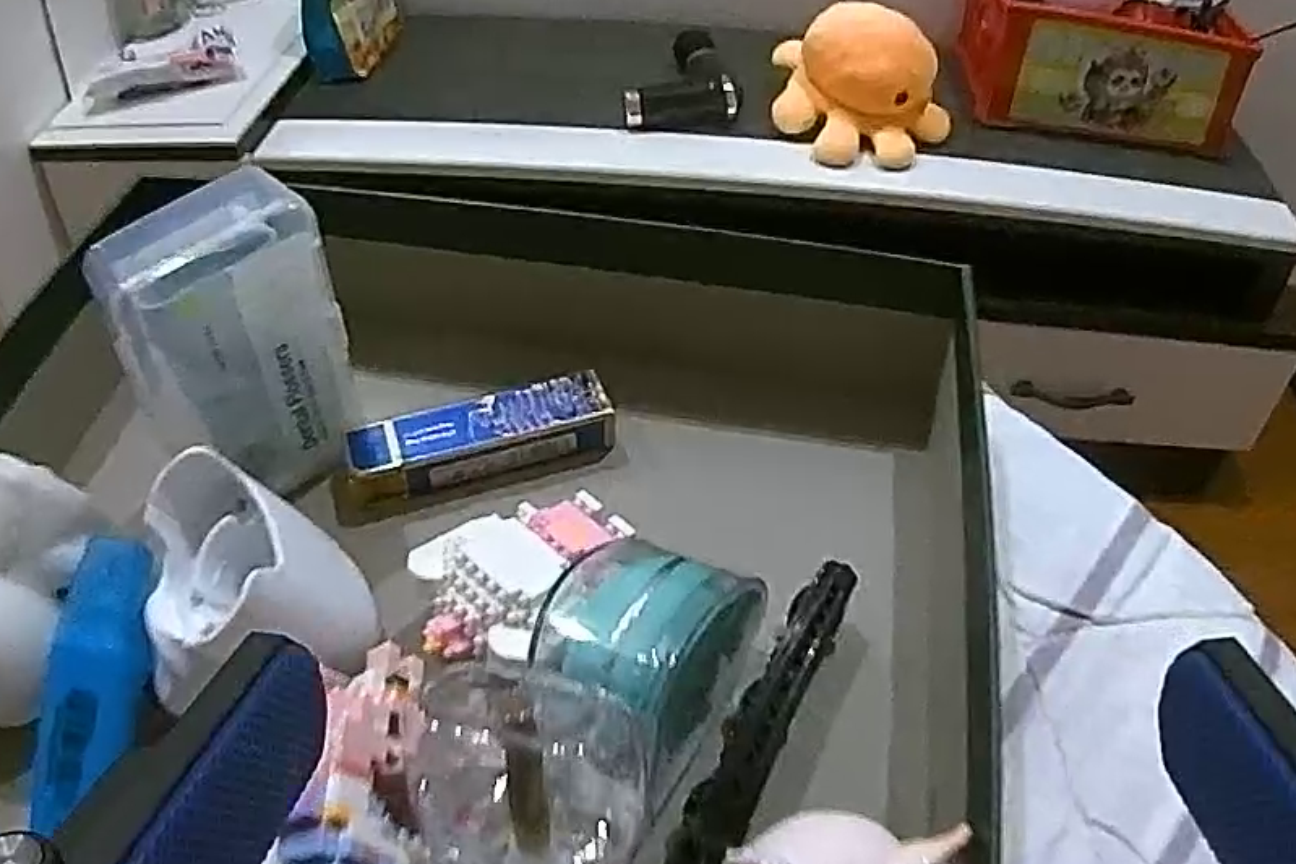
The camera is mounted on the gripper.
Prompt: Should the camera swing right or left to carry the orange plush toy away from the centre of the view?
Response: left

Prompt: If the orange plush toy were pushed directly away from the centre of the photo, which way would it move in the image, right or left?
Response: right

